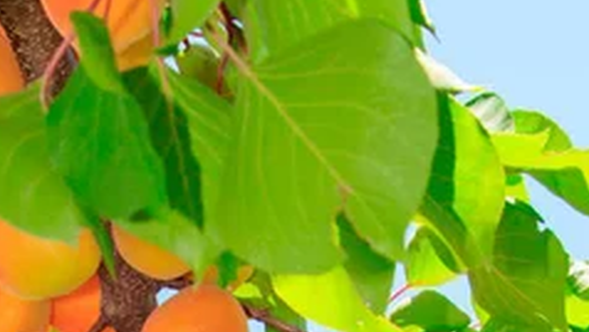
(1) Width of the green leaf at [327, 149] please. Give it in cm. No need to be exact.
Solution: 7
(2) Depth estimate for the green leaf at [327, 149], please. Give it in cm. No need to be exact.
Solution: 55
